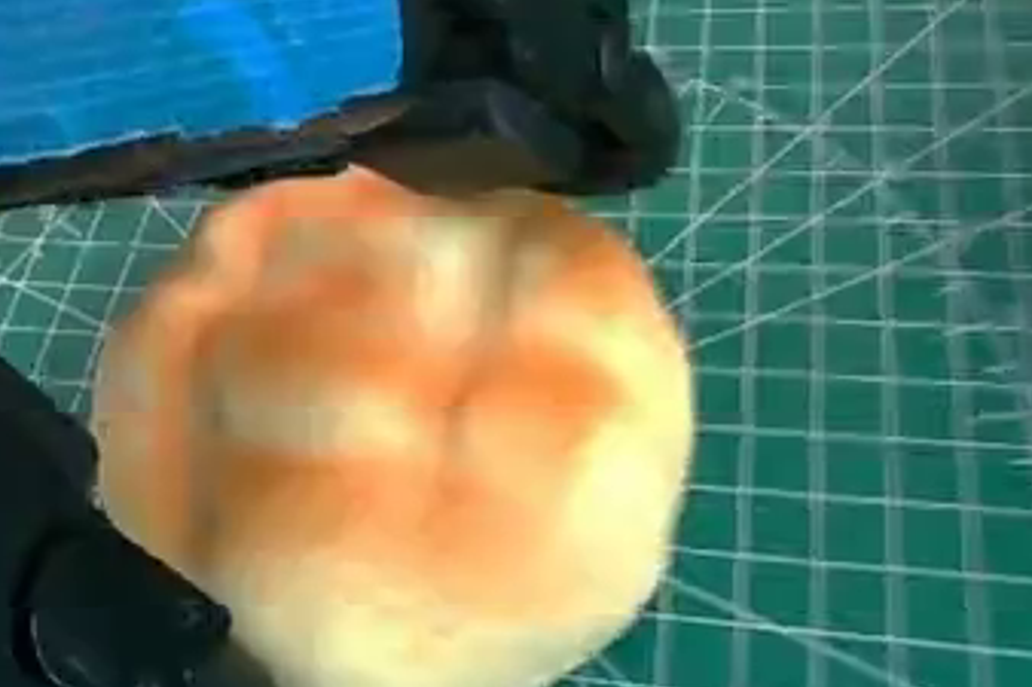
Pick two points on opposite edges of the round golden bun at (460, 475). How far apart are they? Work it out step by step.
True span ≈ 7.6 cm
Endpoints: (206, 212), (615, 636)
Span in the image = √((615 - 206)² + (636 - 212)²) = 589 px
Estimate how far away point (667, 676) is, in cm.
15.3
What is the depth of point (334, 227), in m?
0.148
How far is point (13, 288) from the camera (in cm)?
21.3
